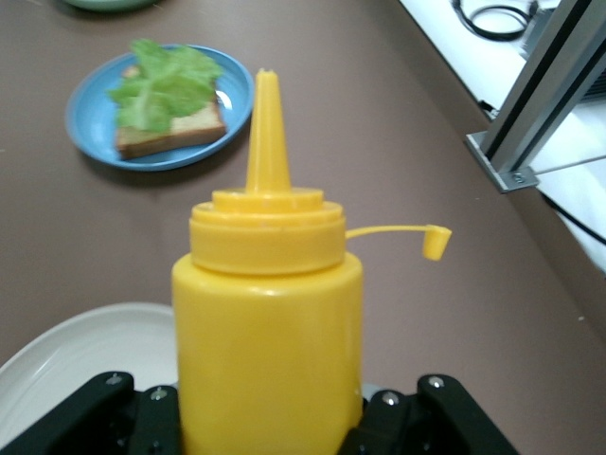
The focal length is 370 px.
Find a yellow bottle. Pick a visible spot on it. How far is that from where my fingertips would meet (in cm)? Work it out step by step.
Where the fingertips would meet: pixel (281, 362), depth ≈ 16.4 cm
Yellow bottle: pixel (268, 282), depth ≈ 8.3 cm
Ahead = object depth − fingertip depth = 8.3 − 16.4 = -8.1 cm
Right of the fingertips ≈ 0.3 cm
Down from the fingertips ≈ -4.8 cm
Total distance = √(ahead² + right² + down²) = √((-8.1)² + 0.3² + (-4.8)²) = 9.4 cm
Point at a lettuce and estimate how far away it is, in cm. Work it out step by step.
Position in the image: (173, 84)
Edge pixels: (122, 81), (213, 96)
Apparent span = √((213 − 122)² + (96 − 81)²) = 92 px
True span ≈ 10.7 cm
Distance = focal length × true span / apparent span = 370 × 10.7 / 92 = 43.0 cm
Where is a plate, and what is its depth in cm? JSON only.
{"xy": [91, 109], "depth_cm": 41.3}
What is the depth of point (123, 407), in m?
0.10
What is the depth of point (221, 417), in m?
0.08
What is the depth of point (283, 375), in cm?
8.2
